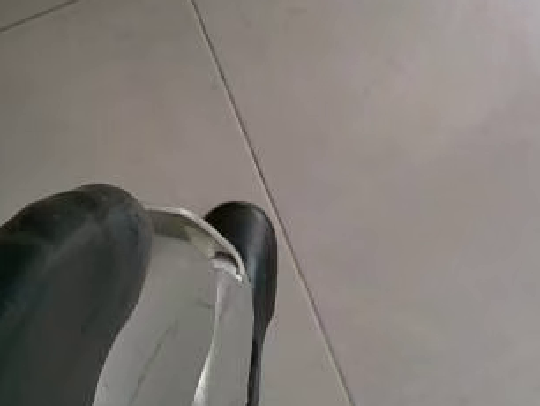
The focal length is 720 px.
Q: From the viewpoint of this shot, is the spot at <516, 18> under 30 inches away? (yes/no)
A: yes
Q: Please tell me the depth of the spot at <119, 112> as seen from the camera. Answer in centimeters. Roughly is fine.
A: 62 centimeters or so.
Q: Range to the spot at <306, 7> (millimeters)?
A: The camera is 608 millimeters from the spot at <306, 7>.
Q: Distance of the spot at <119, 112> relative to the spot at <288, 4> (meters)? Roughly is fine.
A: My estimate is 0.17 meters.
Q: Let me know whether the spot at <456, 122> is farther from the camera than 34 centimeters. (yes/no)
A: yes
